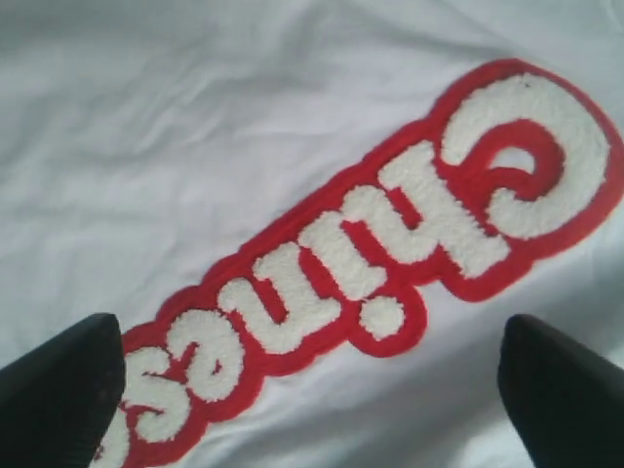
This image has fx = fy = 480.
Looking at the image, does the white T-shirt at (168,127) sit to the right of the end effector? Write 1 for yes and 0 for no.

0

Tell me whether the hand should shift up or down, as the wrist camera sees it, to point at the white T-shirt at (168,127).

up

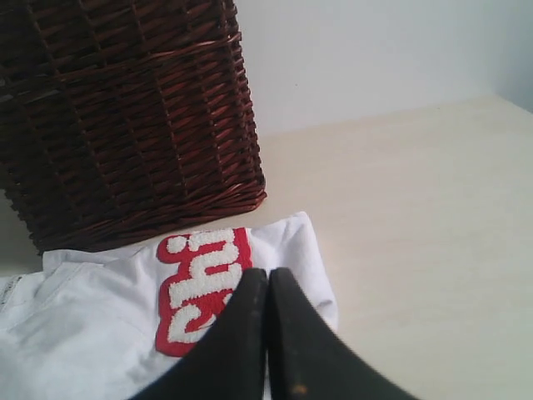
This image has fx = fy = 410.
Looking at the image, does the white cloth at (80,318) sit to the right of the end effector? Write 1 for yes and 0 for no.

0

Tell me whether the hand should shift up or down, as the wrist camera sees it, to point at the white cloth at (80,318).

down

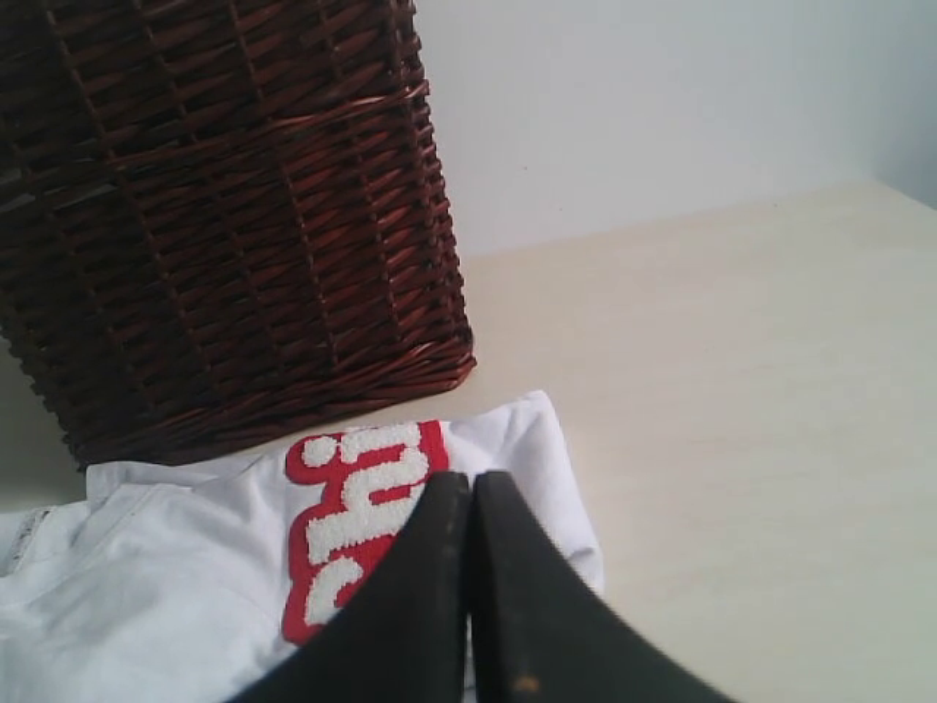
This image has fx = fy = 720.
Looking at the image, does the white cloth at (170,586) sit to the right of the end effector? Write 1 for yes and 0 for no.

0

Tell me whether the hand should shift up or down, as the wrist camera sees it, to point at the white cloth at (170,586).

down

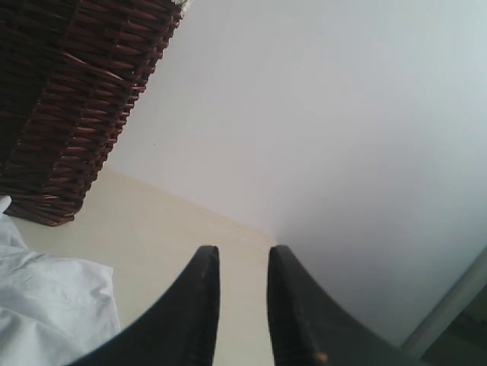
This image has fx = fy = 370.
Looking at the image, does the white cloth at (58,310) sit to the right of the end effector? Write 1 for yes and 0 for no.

0

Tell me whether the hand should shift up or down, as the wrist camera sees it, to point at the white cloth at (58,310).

down

